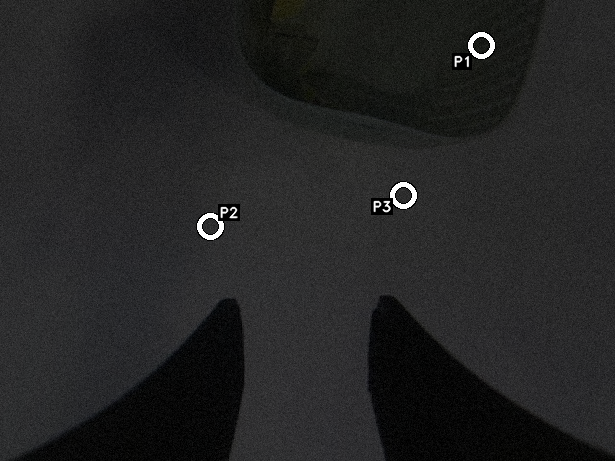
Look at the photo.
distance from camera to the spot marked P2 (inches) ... 12
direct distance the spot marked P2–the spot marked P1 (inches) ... 8
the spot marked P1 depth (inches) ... 12
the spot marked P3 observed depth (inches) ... 13
